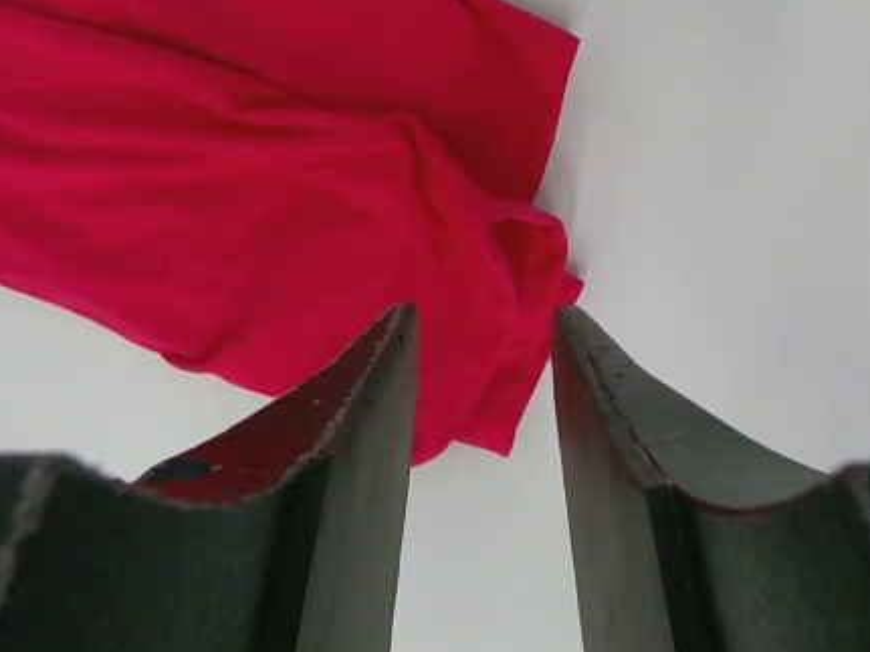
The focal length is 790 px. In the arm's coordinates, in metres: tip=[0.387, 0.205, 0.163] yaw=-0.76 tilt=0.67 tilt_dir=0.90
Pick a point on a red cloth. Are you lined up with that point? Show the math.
Red cloth: pixel (146, 89)
Going straight down, the gripper lands at: (514, 198)
Error right in the picture ≈ -0.126 m
Error up in the picture ≈ 0.038 m
Picture right, in the arm's axes = (cos(yaw), sin(yaw)) = (cos(-0.76), sin(-0.76)) = (0.725, -0.689)
Picture up, in the arm's axes = (-sin(yaw), cos(yaw)) = (0.689, 0.725)
Move = error right × picture right + error up × picture up = -0.126 × (0.725, -0.689) + 0.038 × (0.689, 0.725) = (-0.065, 0.114) m
Target = tip + move = (0.387, 0.205) + (-0.065, 0.114) = (0.322, 0.319) m
Length of the move = √((-0.065)² + 0.114²) = 0.131 m
Lined up (within 0.02 m)? 0.131 ≥ 0.02, so no
